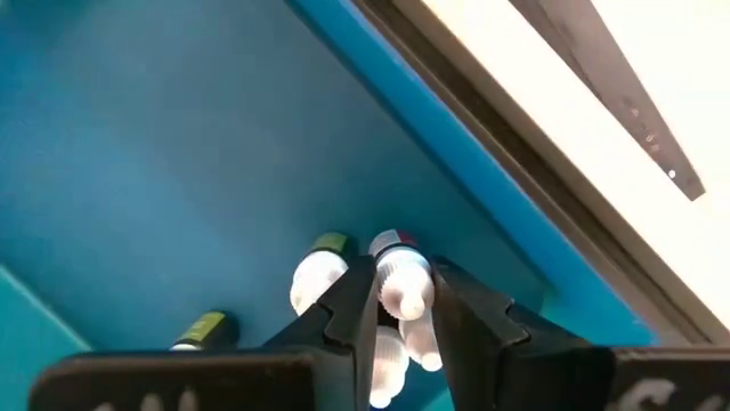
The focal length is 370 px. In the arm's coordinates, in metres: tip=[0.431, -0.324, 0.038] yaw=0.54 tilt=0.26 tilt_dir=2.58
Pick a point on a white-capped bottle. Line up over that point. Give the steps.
White-capped bottle: pixel (404, 285)
Spot straight below the gripper: (405, 269)
Offset right in the picture ≈ 0.000 m
Offset up in the picture ≈ 0.000 m
Picture right, in the arm's axes = (cos(yaw), sin(yaw)) = (cos(0.54), sin(0.54)) = (0.858, 0.514)
Picture up, in the arm's axes = (-sin(yaw), cos(yaw)) = (-0.514, 0.858)
Move = offset right × picture right + offset up × picture up = 0.000 × (0.858, 0.514) + 0.000 × (-0.514, 0.858) = (0.000, 0.000) m
Goal = tip + move = (0.431, -0.324) + (0.000, 0.000) = (0.431, -0.324) m
Length of the move = √(0.000² + 0.000²) = 0.000 m
Already lined up (within 0.02 m)? 0.000 < 0.02, so yes
